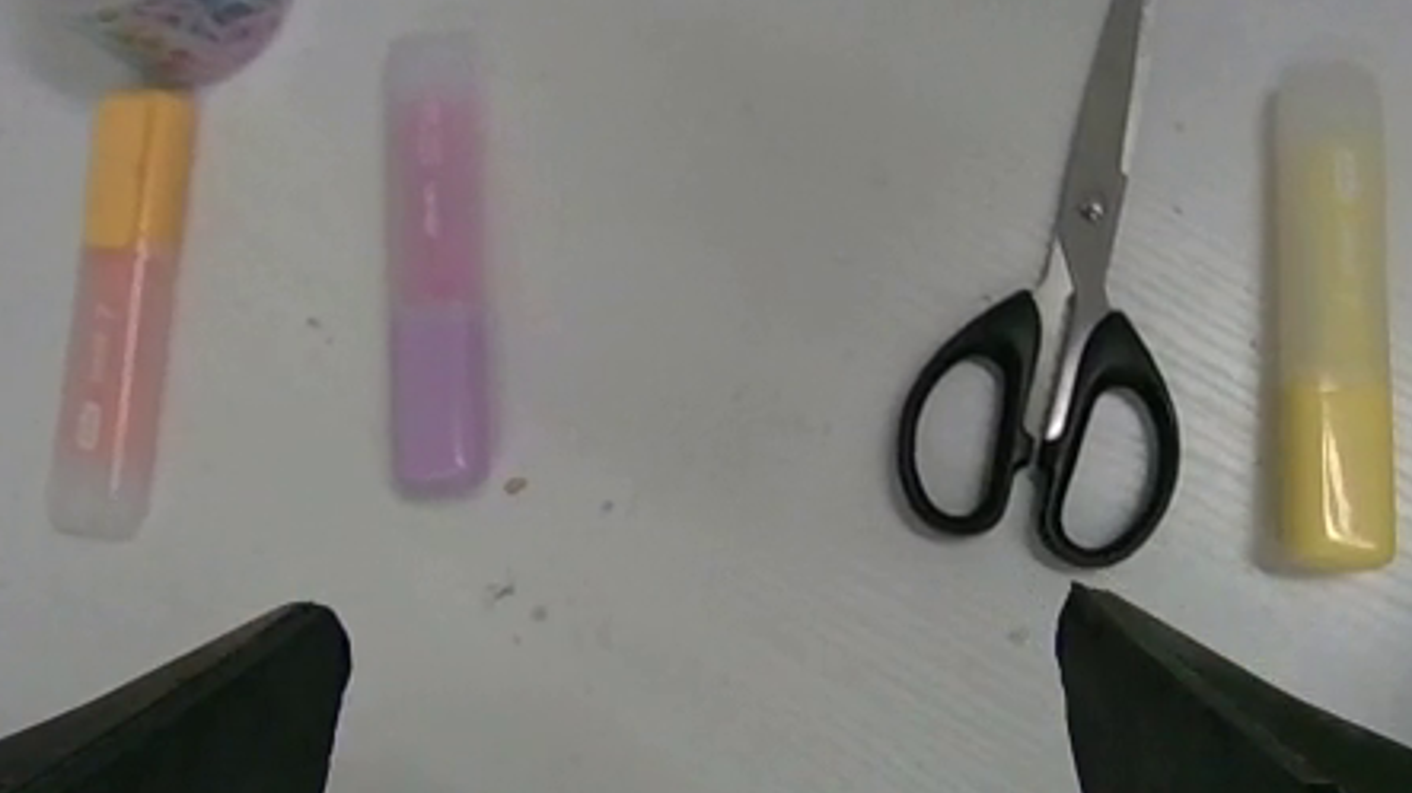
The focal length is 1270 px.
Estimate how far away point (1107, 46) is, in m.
0.311
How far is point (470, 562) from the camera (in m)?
0.317
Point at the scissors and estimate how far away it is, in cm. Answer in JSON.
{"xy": [1101, 358], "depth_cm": 29.8}
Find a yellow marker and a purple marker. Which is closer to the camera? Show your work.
Yellow marker: at (1333, 523), depth: about 27.8 cm
Purple marker: at (441, 421), depth: about 30.7 cm
Depths: 27.8 < 30.7
Closer to the camera: yellow marker
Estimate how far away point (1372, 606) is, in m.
0.291
